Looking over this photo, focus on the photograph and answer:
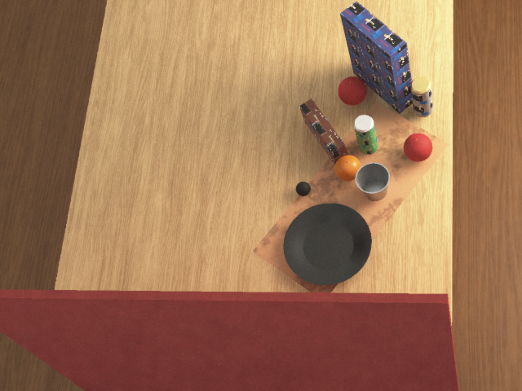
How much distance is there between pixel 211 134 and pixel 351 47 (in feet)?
1.554

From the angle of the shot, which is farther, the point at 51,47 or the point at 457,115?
the point at 51,47

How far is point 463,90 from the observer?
140.52 inches

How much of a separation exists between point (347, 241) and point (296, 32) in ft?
2.278

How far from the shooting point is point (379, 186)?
2644 millimetres

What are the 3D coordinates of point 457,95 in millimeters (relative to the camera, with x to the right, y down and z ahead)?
(706, -360, 3566)

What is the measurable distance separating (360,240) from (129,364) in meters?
0.694

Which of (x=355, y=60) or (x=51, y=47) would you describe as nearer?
(x=355, y=60)

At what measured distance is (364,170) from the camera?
2.612 metres

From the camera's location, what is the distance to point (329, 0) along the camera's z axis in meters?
2.947

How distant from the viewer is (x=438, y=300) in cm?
198.4

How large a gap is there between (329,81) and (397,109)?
229 millimetres

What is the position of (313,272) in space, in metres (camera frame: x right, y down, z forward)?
(0.137, 0.200, 2.570)

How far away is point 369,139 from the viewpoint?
262.1cm

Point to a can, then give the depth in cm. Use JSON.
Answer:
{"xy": [365, 134], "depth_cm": 259.4}

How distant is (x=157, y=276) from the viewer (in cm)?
267.1

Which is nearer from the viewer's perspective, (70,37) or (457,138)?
(457,138)

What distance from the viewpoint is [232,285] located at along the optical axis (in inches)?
102.89
